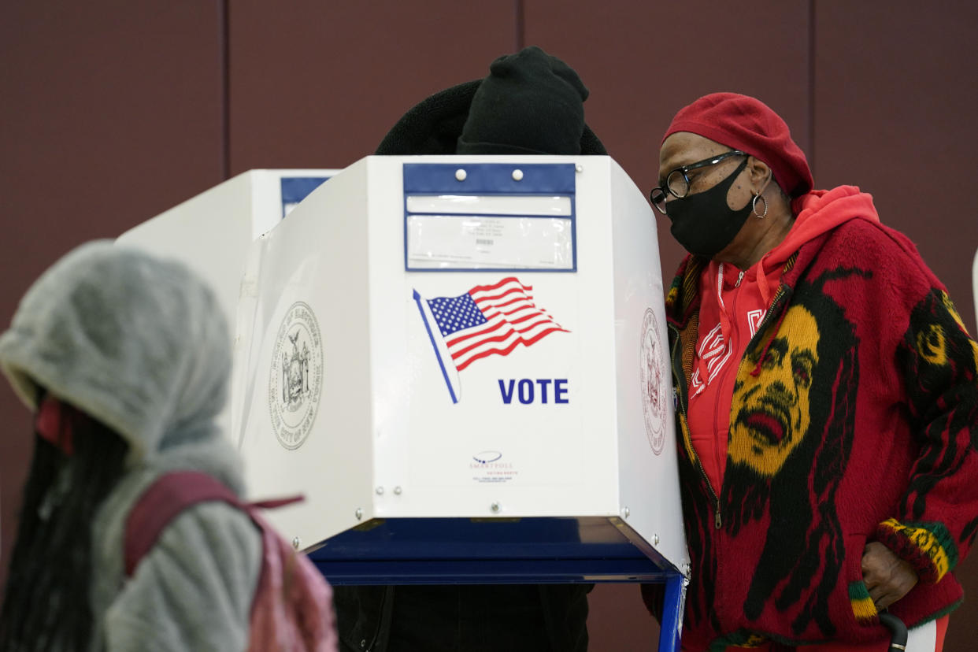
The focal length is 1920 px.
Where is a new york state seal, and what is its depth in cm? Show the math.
Pixel: (295, 376)
Opposite edges: (290, 448), (301, 301)
Apparent size = sqrt((301 - 290)^2 + (448 - 301)^2) = 147 px
Physical size: about 19.4 cm
Distance from the camera = focal length * physical size / apparent size = 1920 * 19.4 / 147 = 253.4 cm
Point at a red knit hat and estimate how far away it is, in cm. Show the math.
Pixel: (748, 134)
Opposite edges: (694, 102), (811, 171)
Apparent size = sqrt((811 - 694)^2 + (171 - 102)^2) = 136 px
Physical size: about 20.1 cm
Distance from the camera = focal length * physical size / apparent size = 1920 * 20.1 / 136 = 283.8 cm
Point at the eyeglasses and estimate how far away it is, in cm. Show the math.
Pixel: (683, 180)
Opposite edges: (651, 201), (739, 150)
Apparent size = sqrt((739 - 651)^2 + (201 - 150)^2) = 102 px
Physical size: about 14.9 cm
Distance from the camera = focal length * physical size / apparent size = 1920 * 14.9 / 102 = 280.5 cm
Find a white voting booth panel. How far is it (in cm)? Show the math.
Pixel: (460, 352)
Opposite edges: (237, 336), (667, 360)
Apparent size = sqrt((667 - 237)^2 + (360 - 336)^2) = 431 px
Physical size: about 54.6 cm
Distance from the camera = focal length * physical size / apparent size = 1920 * 54.6 / 431 = 243.2 cm
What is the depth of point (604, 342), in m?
2.412
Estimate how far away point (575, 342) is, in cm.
240.6
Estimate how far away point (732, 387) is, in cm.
271.6
